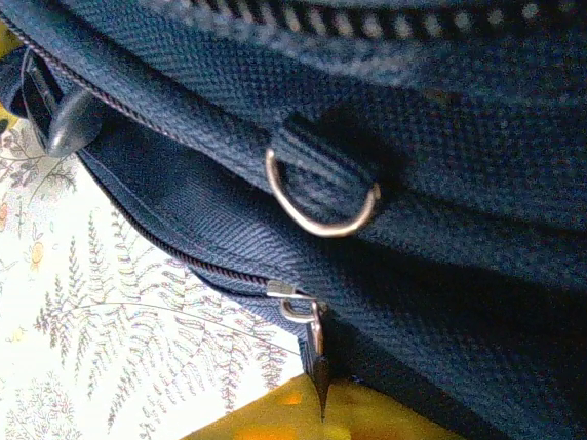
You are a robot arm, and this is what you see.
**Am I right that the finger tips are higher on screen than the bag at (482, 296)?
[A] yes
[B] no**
[B] no

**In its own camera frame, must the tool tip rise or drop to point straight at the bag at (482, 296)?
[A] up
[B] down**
[A] up

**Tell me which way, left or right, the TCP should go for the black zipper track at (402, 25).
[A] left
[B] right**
[B] right

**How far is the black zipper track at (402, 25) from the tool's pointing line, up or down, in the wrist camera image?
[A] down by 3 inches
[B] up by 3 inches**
[B] up by 3 inches

